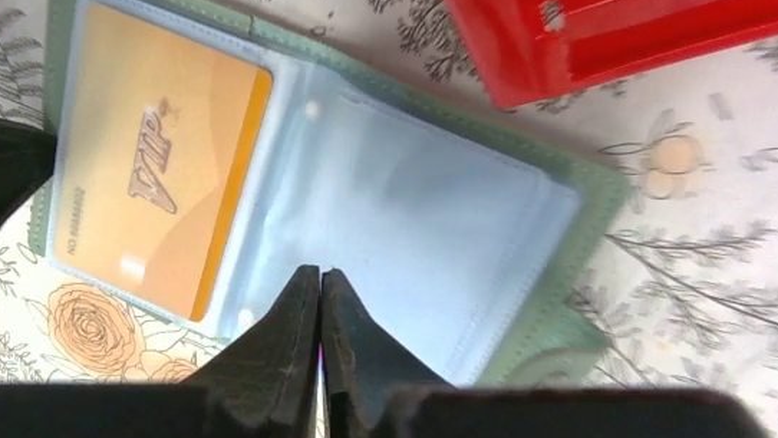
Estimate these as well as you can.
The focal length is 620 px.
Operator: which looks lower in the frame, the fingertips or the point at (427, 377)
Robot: the point at (427, 377)
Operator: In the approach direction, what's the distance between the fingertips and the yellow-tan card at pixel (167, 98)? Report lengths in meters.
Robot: 0.047 m
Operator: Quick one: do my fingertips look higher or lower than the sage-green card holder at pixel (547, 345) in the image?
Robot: higher
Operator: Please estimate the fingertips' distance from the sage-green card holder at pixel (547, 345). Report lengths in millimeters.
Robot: 68 mm
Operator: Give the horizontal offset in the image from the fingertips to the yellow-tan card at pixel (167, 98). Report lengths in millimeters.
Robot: left by 41 mm
